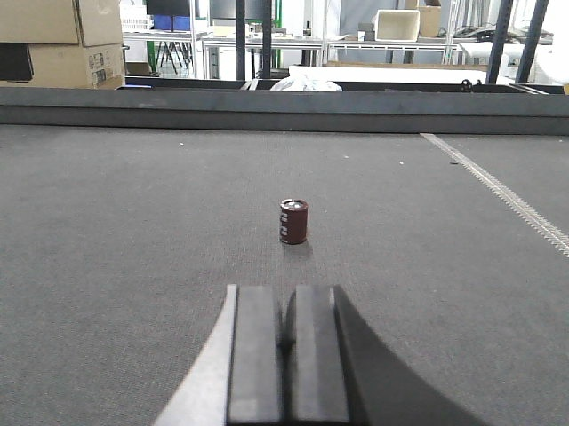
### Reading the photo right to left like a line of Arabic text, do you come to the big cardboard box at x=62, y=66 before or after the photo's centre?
After

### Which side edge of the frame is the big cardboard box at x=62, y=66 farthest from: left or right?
Right

